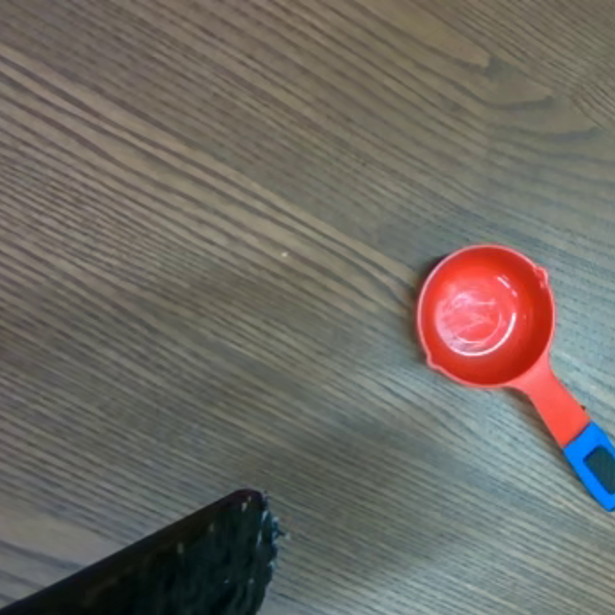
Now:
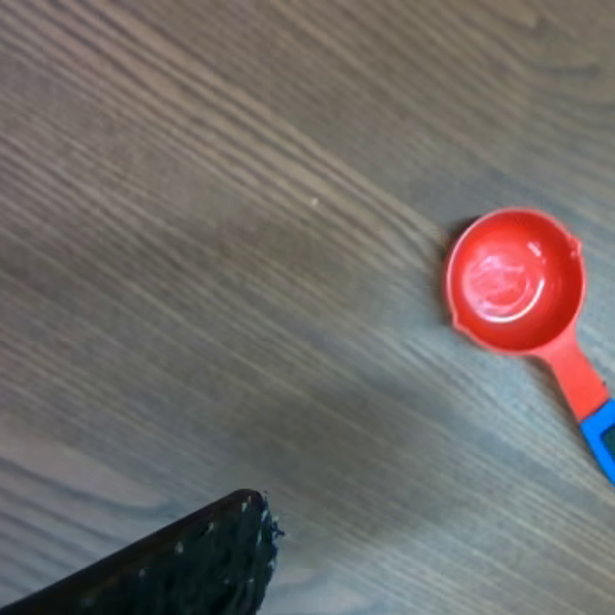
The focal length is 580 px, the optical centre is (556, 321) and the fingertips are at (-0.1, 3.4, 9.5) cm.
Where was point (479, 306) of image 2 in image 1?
[453, 343]
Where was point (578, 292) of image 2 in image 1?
[549, 321]
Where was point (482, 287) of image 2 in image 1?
[455, 323]
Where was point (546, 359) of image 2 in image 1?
[523, 390]
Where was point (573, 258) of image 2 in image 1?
[542, 288]
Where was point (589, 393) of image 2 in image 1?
[569, 419]
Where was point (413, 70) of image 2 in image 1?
[371, 118]
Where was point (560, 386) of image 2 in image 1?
[540, 414]
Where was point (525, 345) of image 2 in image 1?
[501, 378]
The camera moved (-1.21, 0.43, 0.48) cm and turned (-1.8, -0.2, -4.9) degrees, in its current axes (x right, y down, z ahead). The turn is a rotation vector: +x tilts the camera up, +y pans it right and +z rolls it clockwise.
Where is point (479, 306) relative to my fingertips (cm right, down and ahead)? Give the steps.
Match in image 1: (453, 343)
Lens distortion: small
Corrected for the turn = (453, 343) rotated by (1.8, 0.2, 4.9) degrees = (454, 316)
Shift in x = 454 - 479 = -25 px
Pixels from centre = 454 - 556 = -102 px
Depth = (focal length · move right - pixels from centre · move ahead) / shift = (580 · (-1.21) - (-102) · 0.48) / (-25) = (-701.8 - (-48.96)) / (-25) = -652.84 / (-25) = 26.1 cm
Right of the camera = (x - centre x) · depth / focal length = (479 - 556) · 26.1 / 580 = -3.5 cm
Down from the camera = (y - centre y) · depth / focal length = (306 - 321) · 26.1 / 580 = -0.7 cm
From the fingertips = (right, down, depth) - fingertips = (-3.5, -0.7, 26.1) - (-0.1, 3.4, 9.5) = (-3.4, -4.1, 16.6) cm
Would the fingertips close on that exact spot? no
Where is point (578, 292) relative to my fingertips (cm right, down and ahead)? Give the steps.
Match in image 1: (549, 321)
Lens distortion: small
Corrected for the turn = (549, 321) rotated by (1.8, 0.2, 4.9) degrees = (552, 302)
Shift in x = 552 - 578 = -26 px
Pixels from centre = 552 - 556 = -4 px
Depth = (focal length · move right - pixels from centre · move ahead) / shift = (580 · (-1.21) - (-4) · 0.48) / (-26) = (-701.8 - (-1.92)) / (-26) = -699.88 / (-26) = 26.9 cm
Right of the camera = (x - centre x) · depth / focal length = (578 - 556) · 26.9 / 580 = 1.0 cm
Down from the camera = (y - centre y) · depth / focal length = (292 - 321) · 26.9 / 580 = -1.3 cm
From the fingertips = (right, down, depth) - fingertips = (1.0, -1.3, 26.9) - (-0.1, 3.4, 9.5) = (1.1, -4.7, 17.4) cm
Would the fingertips close on that exact spot? no
